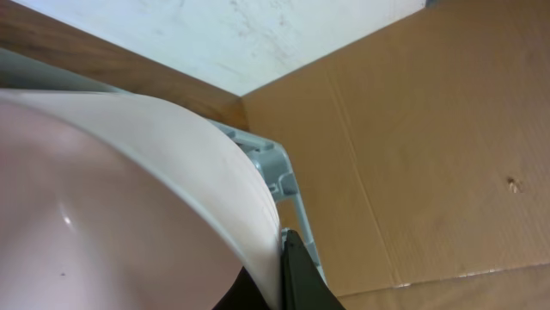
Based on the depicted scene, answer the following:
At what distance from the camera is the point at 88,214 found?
0.432 feet

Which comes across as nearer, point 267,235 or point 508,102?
point 267,235

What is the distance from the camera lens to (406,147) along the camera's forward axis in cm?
43.9

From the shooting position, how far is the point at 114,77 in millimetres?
298

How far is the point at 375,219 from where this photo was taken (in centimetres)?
45.4

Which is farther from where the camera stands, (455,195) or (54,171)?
(455,195)

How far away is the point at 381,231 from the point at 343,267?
9.0cm

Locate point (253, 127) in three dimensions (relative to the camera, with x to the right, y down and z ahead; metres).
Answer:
(-0.038, -0.051, 0.554)

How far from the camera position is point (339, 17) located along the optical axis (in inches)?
15.95

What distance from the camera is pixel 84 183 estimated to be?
125 millimetres

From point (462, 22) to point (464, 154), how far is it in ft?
0.647

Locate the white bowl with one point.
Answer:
[129,189]

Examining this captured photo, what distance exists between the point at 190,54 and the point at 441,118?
379mm

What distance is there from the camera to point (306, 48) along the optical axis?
45.9 cm

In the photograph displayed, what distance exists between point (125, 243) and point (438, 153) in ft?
1.419

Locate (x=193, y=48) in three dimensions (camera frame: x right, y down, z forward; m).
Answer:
(-0.104, -0.138, 0.367)

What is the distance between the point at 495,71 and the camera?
0.395 metres
